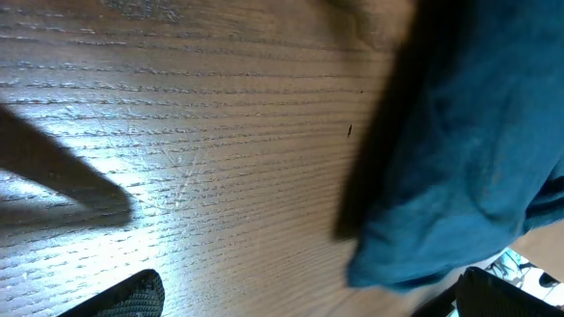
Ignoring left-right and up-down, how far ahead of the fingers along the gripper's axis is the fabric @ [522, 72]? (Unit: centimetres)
5.9 cm.
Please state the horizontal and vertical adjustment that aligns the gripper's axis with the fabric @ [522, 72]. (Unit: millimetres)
86 mm to the right, 54 mm up.
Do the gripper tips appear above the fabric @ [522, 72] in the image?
No.
